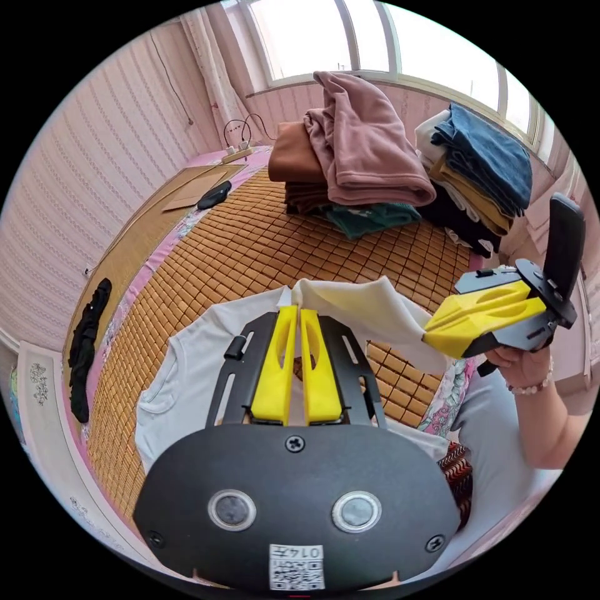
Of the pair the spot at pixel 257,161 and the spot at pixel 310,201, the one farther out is the spot at pixel 257,161.
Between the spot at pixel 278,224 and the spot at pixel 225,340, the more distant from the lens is the spot at pixel 278,224.
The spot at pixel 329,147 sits 0.253 meters from the camera.
